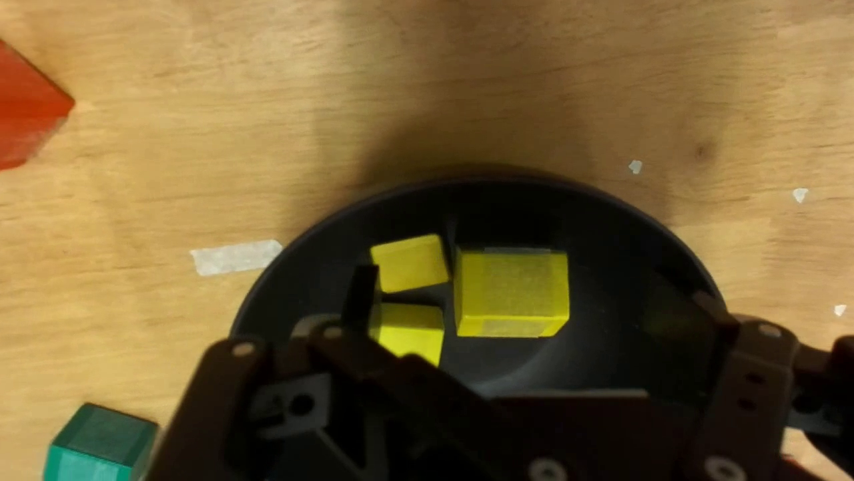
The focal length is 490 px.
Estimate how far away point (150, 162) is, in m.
0.195
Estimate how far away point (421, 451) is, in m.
0.083
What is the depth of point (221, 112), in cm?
18.7
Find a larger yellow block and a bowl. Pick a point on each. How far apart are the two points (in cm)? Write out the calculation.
Larger yellow block: pixel (514, 287), depth ~ 18.1 cm
Bowl: pixel (621, 260), depth ~ 18.7 cm
Offset in the image plane ~ 4.3 cm
Depth offset = 18.7 - 18.1 = 0.6 cm
Total distance = sqrt(offset in the image plane**2 + depth offset**2) = sqrt(4.3**2 + 0.6**2) = 4.3 cm
